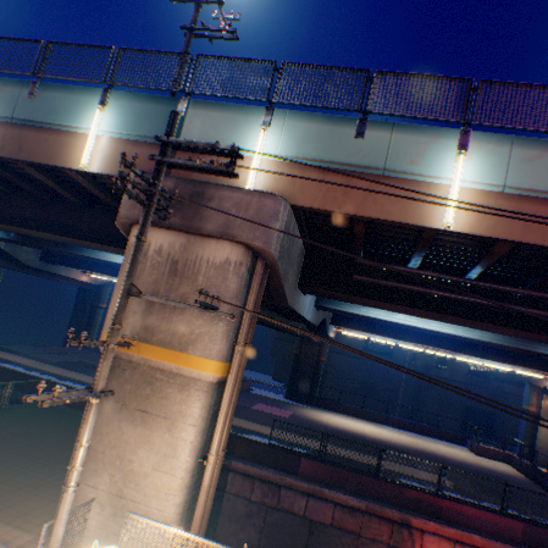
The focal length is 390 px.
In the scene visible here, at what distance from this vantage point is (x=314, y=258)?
13.3 meters

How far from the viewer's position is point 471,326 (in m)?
13.2

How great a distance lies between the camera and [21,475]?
1172cm

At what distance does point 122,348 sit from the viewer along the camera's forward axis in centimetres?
946

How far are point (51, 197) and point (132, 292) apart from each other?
10.6m

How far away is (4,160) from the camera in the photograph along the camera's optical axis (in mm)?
13489

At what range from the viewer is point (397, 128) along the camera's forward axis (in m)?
9.91

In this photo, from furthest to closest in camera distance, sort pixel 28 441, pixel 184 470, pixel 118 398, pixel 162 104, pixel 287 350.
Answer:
pixel 287 350
pixel 28 441
pixel 162 104
pixel 118 398
pixel 184 470

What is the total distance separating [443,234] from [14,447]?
15623 millimetres

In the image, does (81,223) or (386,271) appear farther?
(81,223)

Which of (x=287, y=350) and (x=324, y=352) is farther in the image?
(x=287, y=350)

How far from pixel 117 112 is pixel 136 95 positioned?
72cm

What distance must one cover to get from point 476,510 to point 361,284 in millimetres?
10850

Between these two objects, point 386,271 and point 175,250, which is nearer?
point 175,250

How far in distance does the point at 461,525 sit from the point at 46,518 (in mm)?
14872

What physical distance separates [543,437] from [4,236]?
43.5m

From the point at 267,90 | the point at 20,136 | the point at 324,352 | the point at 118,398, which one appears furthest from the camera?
the point at 324,352

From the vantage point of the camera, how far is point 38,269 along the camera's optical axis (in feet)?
119

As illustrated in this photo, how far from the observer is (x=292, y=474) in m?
16.7

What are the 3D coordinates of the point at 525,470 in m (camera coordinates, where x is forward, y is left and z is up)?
(27.40, -18.61, -14.52)

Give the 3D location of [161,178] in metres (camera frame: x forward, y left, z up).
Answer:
(8.22, 2.28, 1.93)

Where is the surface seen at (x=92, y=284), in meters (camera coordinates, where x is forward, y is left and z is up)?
(44.54, 20.27, -1.32)

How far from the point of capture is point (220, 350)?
9.04 meters
